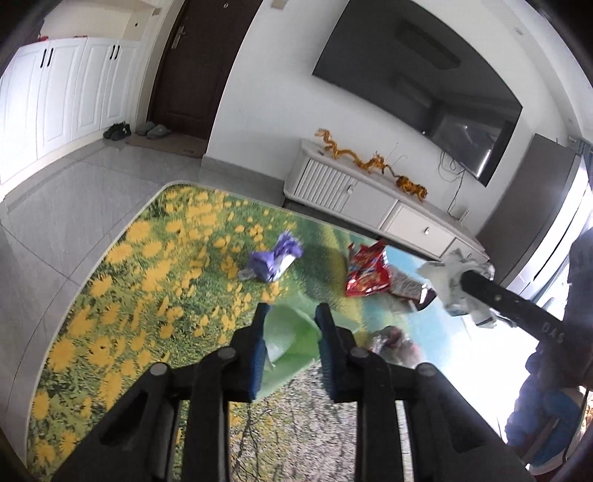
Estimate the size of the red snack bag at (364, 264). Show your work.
Physical size ~ 7.2 cm
Edges: (362, 245), (369, 294)
Apparent size = sqrt((369 - 362)**2 + (294 - 245)**2) = 49 px
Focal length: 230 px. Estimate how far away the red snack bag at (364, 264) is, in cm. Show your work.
Distance from the camera = focal length * physical size / apparent size = 230 * 7.2 / 49 = 33.8 cm
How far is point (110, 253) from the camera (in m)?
0.194
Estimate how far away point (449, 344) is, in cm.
28.4
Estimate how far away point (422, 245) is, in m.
1.449
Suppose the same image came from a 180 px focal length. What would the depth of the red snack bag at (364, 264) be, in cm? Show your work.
Distance from the camera = focal length * physical size / apparent size = 180 * 7.2 / 49 = 26.4 cm
